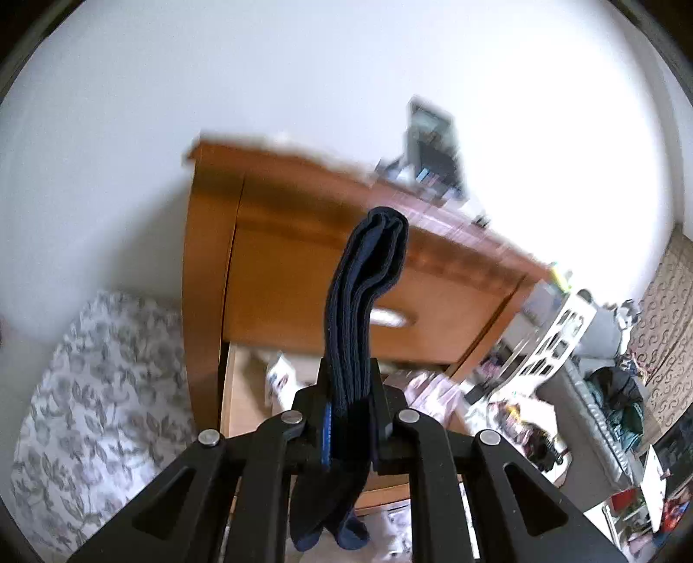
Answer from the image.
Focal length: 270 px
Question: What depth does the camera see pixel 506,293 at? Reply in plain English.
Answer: Along the camera's viewing axis, pixel 506,293 is 13.9 inches out.

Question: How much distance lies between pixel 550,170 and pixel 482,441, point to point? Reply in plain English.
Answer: The 3D distance between pixel 550,170 and pixel 482,441 comes to 39.8 inches.

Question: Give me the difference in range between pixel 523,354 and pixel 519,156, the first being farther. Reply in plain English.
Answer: Measured from the camera, pixel 523,354 sits behind pixel 519,156 by 5.6 inches.

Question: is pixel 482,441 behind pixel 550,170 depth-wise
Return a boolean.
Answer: false

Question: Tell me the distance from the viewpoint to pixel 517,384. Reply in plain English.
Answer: By my estimate, pixel 517,384 is 32.4 inches from the camera.

